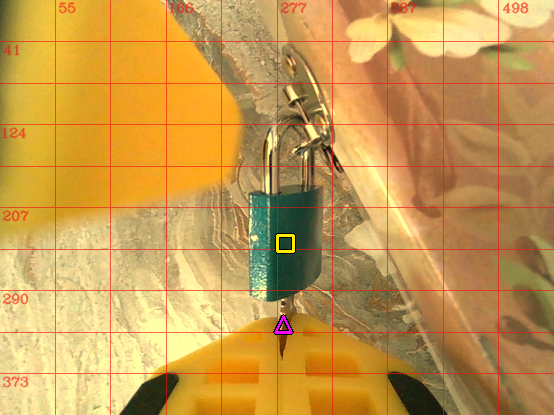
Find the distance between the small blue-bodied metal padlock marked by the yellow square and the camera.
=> 0.077 meters
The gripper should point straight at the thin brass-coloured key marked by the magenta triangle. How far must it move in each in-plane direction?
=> right by 0.000 meters, up by 0.009 meters
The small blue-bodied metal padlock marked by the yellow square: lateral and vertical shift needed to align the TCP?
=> right by 0.001 meters, up by 0.032 meters
